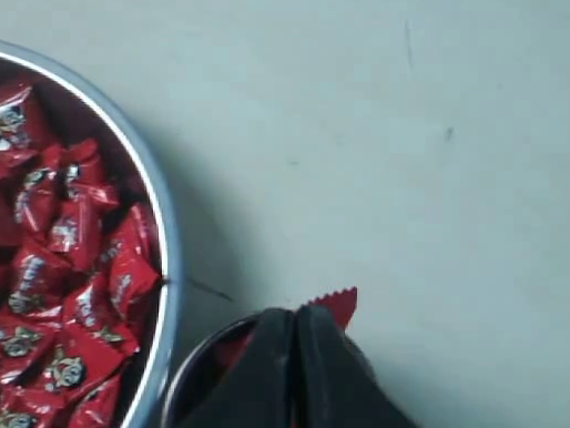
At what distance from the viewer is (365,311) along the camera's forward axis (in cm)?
25.1

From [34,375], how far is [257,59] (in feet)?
0.60

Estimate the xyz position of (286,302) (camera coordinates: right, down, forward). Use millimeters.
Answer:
(1, 40, 251)

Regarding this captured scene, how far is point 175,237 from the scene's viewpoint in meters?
0.22

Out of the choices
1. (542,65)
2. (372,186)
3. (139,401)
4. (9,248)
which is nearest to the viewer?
(139,401)

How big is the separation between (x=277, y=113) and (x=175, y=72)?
0.189 ft

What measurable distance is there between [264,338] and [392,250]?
17.0 centimetres

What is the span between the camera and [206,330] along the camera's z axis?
0.804ft

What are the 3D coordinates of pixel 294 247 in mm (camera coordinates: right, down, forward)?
(4, 16, 259)

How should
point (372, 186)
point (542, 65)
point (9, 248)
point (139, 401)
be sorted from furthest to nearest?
point (542, 65) > point (372, 186) > point (9, 248) > point (139, 401)

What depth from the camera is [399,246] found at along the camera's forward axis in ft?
0.86

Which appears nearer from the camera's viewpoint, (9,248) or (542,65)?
(9,248)

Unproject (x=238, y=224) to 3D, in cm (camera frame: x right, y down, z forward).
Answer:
(-2.2, 0.5, 26.1)

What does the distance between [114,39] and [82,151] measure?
7.7 centimetres

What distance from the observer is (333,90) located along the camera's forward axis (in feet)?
0.94

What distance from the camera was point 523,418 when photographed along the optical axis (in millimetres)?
241

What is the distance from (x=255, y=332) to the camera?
10.3 cm

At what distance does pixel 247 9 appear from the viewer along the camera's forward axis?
299 mm

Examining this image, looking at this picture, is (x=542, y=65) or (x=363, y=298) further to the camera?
(x=542, y=65)

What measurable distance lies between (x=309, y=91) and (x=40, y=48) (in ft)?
0.46

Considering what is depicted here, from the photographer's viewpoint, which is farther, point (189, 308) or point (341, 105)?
point (341, 105)

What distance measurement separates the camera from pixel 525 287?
10.18 inches

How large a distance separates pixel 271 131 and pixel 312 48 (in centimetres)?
5.5
